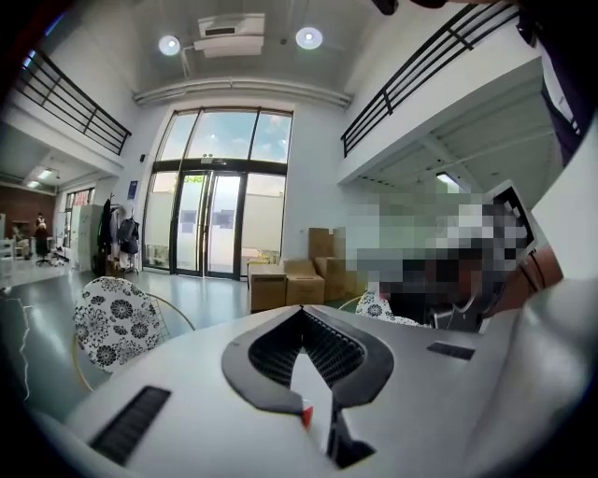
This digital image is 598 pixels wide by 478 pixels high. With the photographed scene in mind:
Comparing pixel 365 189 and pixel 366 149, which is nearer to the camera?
pixel 366 149

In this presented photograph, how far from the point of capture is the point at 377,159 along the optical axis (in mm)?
1950

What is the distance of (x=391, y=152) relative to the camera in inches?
66.45

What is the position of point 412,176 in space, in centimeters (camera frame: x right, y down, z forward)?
(226.9, -122.9, 228.5)

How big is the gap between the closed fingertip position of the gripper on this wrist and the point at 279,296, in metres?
1.792

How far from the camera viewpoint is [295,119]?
285.5 cm

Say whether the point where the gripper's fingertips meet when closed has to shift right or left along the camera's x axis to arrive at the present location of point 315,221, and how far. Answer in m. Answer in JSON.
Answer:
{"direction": "right", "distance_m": 0.306}

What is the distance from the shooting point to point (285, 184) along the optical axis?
299.8 centimetres

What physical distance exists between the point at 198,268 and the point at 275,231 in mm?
1866

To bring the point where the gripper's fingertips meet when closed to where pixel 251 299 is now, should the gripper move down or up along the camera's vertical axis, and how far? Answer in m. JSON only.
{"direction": "down", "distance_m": 0.718}

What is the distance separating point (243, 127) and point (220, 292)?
3.738 meters

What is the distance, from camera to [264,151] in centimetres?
295.9

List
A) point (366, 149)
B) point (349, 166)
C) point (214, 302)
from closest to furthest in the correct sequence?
point (214, 302)
point (366, 149)
point (349, 166)

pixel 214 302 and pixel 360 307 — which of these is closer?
pixel 360 307

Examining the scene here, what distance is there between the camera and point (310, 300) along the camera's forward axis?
6.081ft

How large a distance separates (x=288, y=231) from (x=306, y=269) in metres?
0.943

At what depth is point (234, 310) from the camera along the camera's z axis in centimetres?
163.6

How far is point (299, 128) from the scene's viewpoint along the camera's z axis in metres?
2.872

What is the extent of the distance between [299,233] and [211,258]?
196.8 centimetres

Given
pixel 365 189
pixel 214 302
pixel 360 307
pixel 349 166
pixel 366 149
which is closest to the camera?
pixel 360 307

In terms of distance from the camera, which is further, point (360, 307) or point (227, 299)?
point (227, 299)

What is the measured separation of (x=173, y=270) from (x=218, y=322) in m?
2.209

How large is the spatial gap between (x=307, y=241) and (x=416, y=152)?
2.510 m

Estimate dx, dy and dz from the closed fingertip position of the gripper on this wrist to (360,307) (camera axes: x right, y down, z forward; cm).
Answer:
(34.6, 36.3, 63.9)

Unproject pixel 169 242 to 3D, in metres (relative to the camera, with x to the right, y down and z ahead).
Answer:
(-2.873, 0.107, 2.451)

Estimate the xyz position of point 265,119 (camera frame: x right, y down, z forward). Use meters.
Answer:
(-0.884, -3.023, 2.952)

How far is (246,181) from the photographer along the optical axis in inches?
114.02
